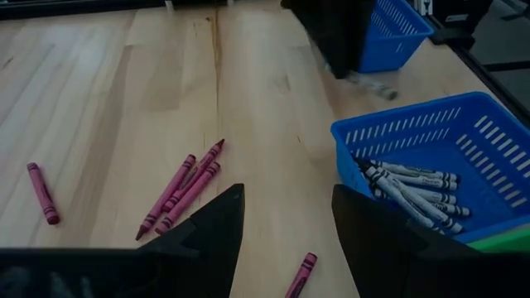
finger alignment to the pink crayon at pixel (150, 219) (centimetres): 11.1 left / 7.9 down
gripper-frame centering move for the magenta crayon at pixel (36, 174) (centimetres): 24.0 left / 5.6 down
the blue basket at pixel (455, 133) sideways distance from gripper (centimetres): 17.7 right
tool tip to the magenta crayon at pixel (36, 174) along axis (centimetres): 14.3
